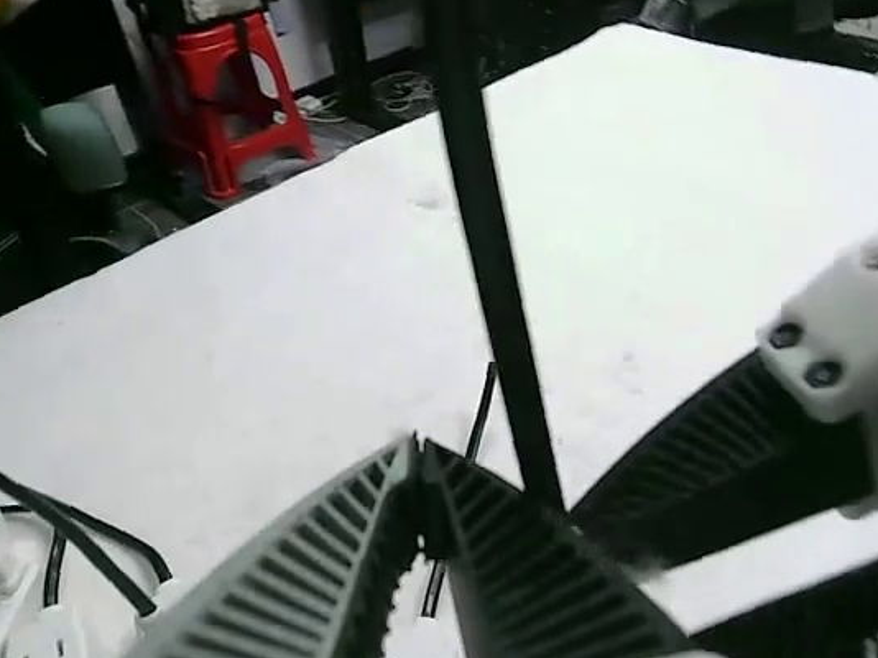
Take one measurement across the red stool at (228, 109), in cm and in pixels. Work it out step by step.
Physical span ≈ 28.0 cm
Edges: (199, 31), (247, 159)
Span in pixels = √((247 - 199)² + (159 - 31)²) = 137 px
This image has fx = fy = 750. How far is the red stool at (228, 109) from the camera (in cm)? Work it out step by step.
Depth = focal length × physical span / span in pixels = 750 × 28.0 / 137 = 153.3 cm
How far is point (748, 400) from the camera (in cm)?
13.3
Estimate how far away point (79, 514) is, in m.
0.321
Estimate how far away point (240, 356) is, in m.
0.384
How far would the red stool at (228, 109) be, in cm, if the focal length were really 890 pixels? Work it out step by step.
Depth = focal length × physical span / span in pixels = 890 × 28.0 / 137 = 181.9 cm
